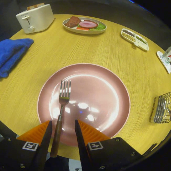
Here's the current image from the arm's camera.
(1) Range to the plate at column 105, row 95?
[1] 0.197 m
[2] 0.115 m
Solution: [1] 0.197 m
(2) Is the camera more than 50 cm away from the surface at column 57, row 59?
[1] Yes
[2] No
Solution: [2] No
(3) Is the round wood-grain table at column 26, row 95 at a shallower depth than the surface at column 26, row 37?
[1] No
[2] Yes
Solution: [2] Yes
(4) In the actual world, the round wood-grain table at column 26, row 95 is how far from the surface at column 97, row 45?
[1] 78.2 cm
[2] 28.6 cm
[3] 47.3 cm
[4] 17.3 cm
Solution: [2] 28.6 cm
